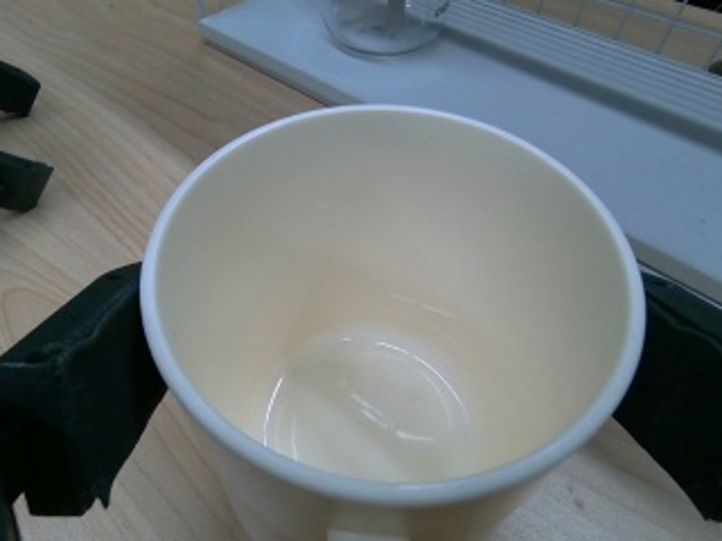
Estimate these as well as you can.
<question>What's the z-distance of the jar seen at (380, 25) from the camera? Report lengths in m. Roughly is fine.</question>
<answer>Approx. 0.26 m.</answer>
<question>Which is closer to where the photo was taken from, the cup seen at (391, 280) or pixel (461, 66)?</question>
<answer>The cup seen at (391, 280).</answer>
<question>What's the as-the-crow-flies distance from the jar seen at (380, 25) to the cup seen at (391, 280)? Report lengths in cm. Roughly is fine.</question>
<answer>Approx. 18 cm.</answer>
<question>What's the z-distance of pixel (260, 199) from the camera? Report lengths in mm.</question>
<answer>Approx. 102 mm.</answer>
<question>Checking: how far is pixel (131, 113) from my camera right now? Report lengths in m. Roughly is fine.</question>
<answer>Approx. 0.26 m.</answer>
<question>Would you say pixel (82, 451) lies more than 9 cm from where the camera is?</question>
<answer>No.</answer>
